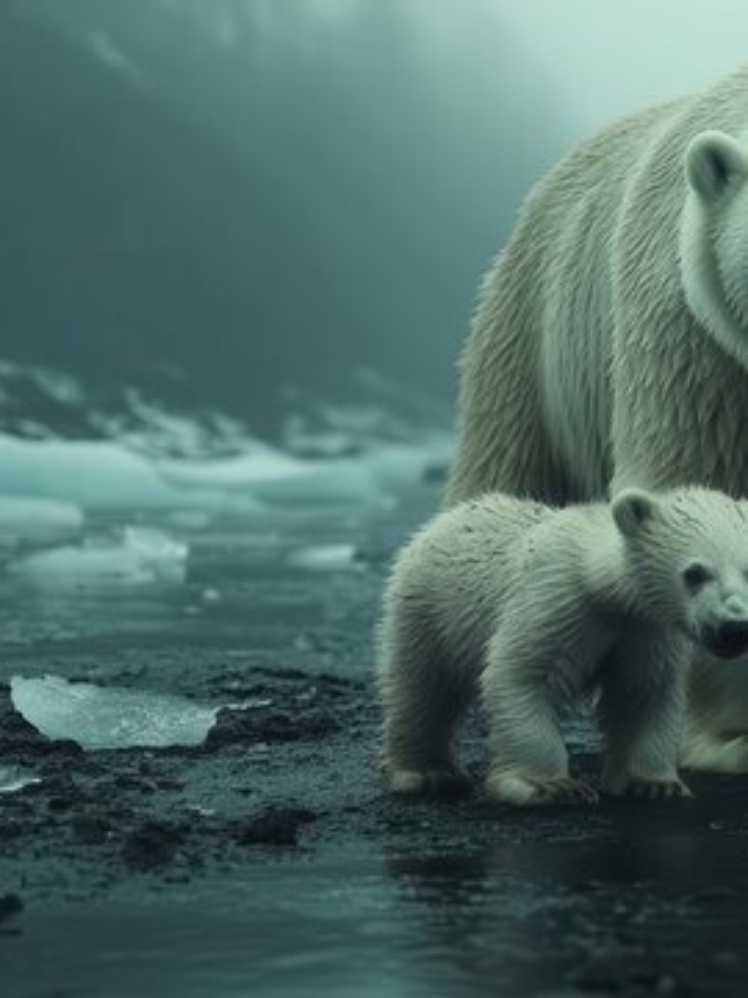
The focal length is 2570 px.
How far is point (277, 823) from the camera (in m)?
4.719
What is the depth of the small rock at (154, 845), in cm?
457.0
